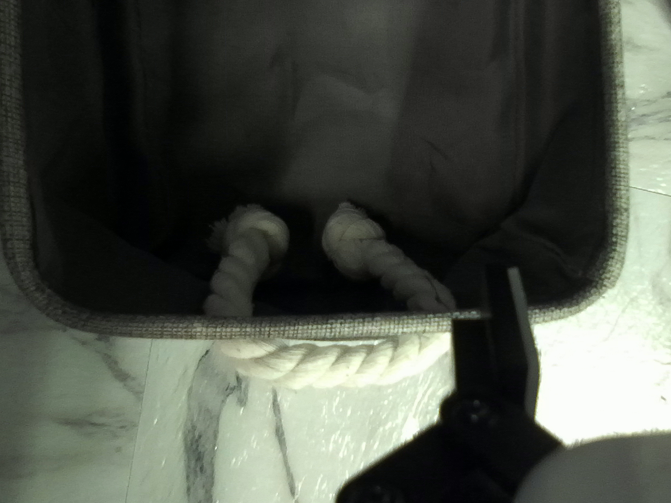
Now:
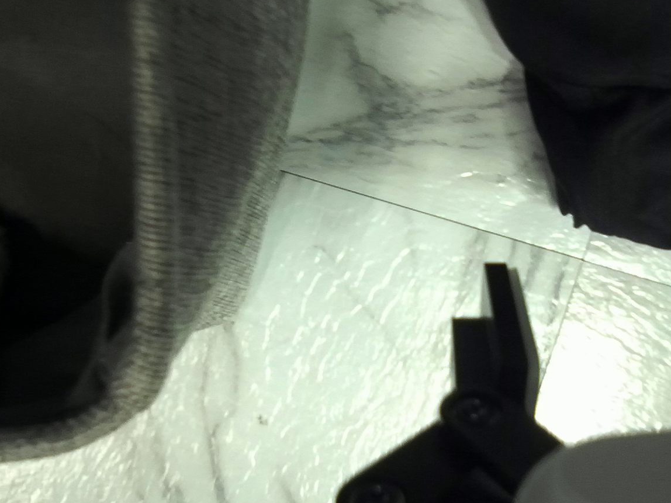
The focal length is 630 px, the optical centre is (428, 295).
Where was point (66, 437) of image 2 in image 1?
[576, 304]
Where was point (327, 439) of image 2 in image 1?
[582, 362]
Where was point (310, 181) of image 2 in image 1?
hidden
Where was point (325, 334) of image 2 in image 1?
hidden
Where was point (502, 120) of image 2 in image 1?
out of view
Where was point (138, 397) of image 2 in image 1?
[612, 278]
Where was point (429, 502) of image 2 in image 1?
on the gripper
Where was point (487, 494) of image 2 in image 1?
on the gripper
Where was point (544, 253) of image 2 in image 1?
out of view
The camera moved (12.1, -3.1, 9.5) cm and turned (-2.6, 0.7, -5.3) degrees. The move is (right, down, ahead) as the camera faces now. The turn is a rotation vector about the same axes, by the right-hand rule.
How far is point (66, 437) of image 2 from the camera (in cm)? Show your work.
Match in image 1: (576, 304)
Lens distortion: small
Without the rotation = (576, 304) rotated by (2.6, -0.7, 5.3) degrees = (568, 289)
Shift in x = 568 − 66 = 502 px
Pixels from centre = 568 − 428 = 140 px
Depth = (focal length × move right − pixels from centre × move ahead) / shift = (630 × 12.1 − 140 × 9.5) / 502 = (7623 − 1330) / 502 = 6293 / 502 = 12.5 cm
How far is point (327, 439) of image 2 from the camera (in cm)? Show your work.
Match in image 1: (582, 362)
Lens distortion: small
Without the rotation = (582, 362) rotated by (2.6, -0.7, 5.3) degrees = (568, 347)
Shift in x = 568 − 327 = 241 px
Pixels from centre = 568 − 428 = 140 px
Depth = (focal length × move right − pixels from centre × move ahead) / shift = (630 × 12.1 − 140 × 9.5) / 241 = (7623 − 1330) / 241 = 6293 / 241 = 26.1 cm
